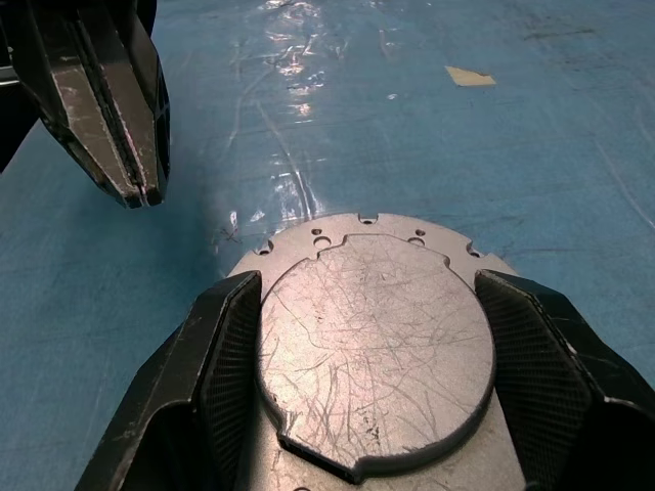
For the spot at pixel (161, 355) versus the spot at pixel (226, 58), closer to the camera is the spot at pixel (161, 355).
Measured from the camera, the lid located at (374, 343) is 9 centimetres away.
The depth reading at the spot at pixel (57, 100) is 9 centimetres.
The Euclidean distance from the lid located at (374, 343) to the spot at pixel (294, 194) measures 12 centimetres.
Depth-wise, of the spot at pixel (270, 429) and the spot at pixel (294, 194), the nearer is the spot at pixel (270, 429).
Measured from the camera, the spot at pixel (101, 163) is 8 centimetres away.
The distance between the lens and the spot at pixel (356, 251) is 10 centimetres.
